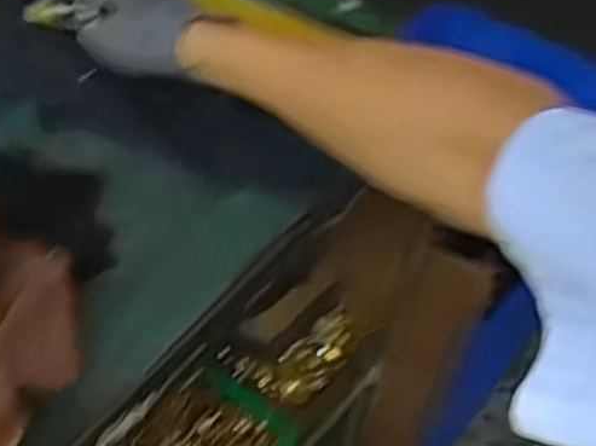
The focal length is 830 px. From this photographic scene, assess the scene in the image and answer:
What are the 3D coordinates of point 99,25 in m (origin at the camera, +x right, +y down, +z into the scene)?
(-0.159, -0.157, 0.667)

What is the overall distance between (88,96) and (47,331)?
23.4 cm

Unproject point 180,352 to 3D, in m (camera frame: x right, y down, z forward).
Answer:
(-0.074, 0.081, 0.515)

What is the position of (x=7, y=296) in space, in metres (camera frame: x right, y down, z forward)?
(-0.168, 0.042, 0.468)

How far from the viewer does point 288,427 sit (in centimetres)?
89.6

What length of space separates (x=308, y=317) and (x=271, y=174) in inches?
10.53

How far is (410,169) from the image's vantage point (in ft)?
1.47

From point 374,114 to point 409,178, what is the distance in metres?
0.04

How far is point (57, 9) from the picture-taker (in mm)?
719

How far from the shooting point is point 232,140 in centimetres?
65.6

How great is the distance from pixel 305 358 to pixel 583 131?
611 millimetres

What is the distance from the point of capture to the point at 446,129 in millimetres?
424

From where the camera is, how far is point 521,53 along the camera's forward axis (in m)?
1.63

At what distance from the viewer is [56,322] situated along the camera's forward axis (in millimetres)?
477

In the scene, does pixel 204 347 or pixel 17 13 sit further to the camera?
pixel 17 13

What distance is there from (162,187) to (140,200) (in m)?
0.02

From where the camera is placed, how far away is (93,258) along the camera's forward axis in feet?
1.80

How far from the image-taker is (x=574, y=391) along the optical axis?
0.38 meters

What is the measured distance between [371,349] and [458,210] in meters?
0.52
